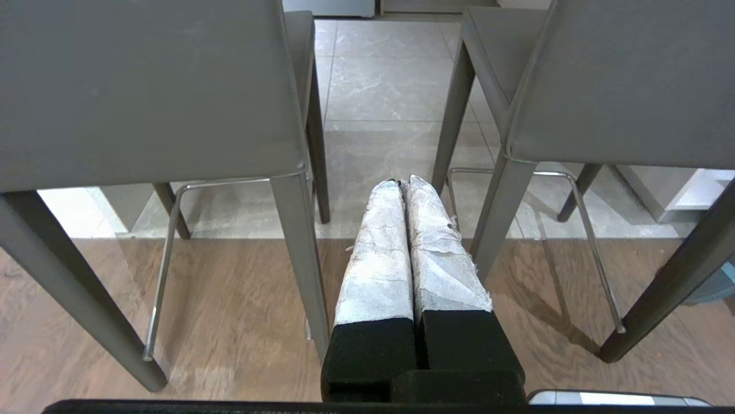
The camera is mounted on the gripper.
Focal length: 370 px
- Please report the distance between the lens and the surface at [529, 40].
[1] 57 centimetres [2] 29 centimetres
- 1
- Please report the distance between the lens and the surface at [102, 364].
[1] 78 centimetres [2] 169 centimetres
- 1
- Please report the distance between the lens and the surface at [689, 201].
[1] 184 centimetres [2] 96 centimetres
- 2
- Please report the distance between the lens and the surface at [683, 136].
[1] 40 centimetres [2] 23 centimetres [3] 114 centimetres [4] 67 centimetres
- 1
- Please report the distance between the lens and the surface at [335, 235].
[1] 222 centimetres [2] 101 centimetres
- 2
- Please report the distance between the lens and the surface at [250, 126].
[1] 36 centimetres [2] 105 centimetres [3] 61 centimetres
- 1
